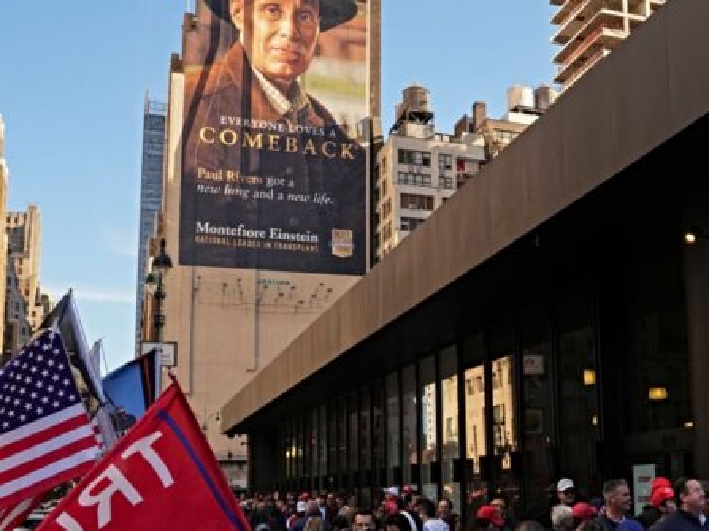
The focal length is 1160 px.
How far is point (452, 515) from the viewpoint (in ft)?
50.4

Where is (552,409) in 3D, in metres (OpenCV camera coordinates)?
(2.90, 2.11, 16.89)

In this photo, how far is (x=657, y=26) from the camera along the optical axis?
966cm

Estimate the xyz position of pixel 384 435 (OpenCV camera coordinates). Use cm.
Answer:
(71, 399, 2727)

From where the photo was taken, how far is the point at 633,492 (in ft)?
47.2

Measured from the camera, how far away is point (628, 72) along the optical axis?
10107 millimetres

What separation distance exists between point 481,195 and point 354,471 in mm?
17531

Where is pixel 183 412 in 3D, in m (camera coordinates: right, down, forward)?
(-0.72, 0.62, 4.92)

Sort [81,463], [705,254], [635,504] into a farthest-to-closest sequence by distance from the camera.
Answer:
[635,504], [705,254], [81,463]

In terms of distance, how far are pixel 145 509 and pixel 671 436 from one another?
960 cm

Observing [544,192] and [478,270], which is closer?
[544,192]

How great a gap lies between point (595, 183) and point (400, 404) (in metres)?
15.9

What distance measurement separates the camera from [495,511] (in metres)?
7.82

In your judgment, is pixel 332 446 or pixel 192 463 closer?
pixel 192 463

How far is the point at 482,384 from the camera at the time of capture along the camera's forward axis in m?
20.2

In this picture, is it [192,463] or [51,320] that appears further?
[51,320]

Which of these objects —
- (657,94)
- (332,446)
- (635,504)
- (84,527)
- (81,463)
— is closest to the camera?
(84,527)

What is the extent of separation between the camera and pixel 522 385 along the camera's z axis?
18.2 meters

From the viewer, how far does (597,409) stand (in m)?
15.3

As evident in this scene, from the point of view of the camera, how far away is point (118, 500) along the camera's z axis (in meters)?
4.82

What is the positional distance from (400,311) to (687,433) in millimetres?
6340

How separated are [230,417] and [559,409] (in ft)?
117

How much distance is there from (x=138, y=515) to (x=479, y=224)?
384 inches
